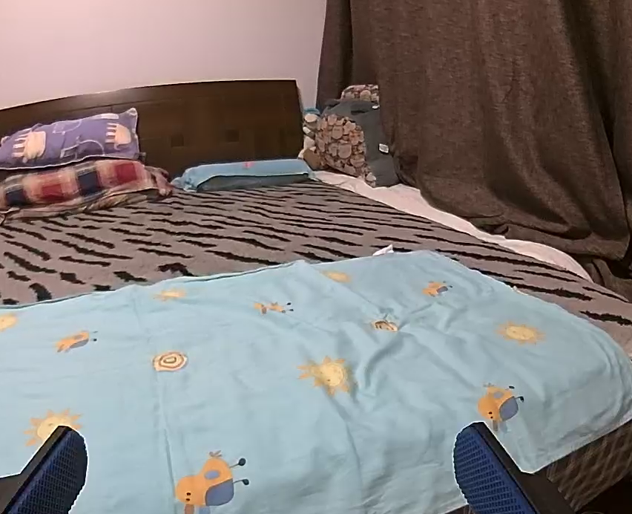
What is the depth value of pixel <276, 66>?
Answer:
218.6 centimetres, roughly.
please estimate depth for pixel <574, 286>
Answer:
Somewhere near 73.8 centimetres.
Which is nearer to the camera, would you say: pixel <580, 212> or pixel <153, 465>?
Answer:
Pixel <153, 465>, by the look of it.
Any idea how far pixel <580, 212> is from pixel <529, 459>?
Answer:
Looks like 89.1 centimetres.
How much distance separates the camera from pixel <578, 178>?
Answer:
It's 101.5 centimetres away.
which of pixel <79, 249> and pixel <529, 459> does the camera see from farther away
Answer:
Pixel <79, 249> sits farther back.
Length of the straight line joining pixel <79, 249> and pixel <578, 178>?
Answer:
I'd say 129.5 centimetres.
